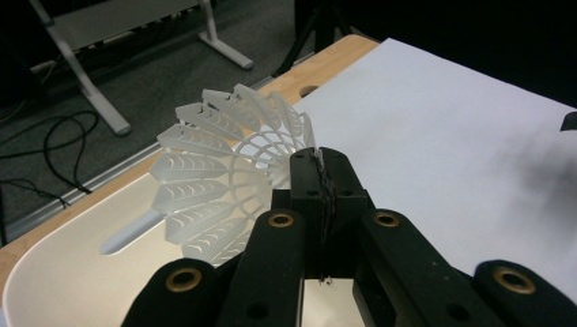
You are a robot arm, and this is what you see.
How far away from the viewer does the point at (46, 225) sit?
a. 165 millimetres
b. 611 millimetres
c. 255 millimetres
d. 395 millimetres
d
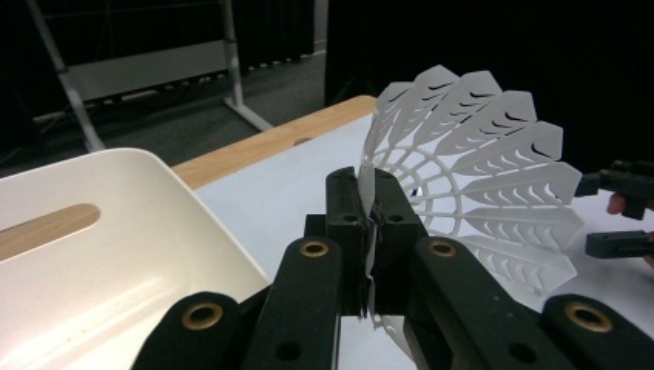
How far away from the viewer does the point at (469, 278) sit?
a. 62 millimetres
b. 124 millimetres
a
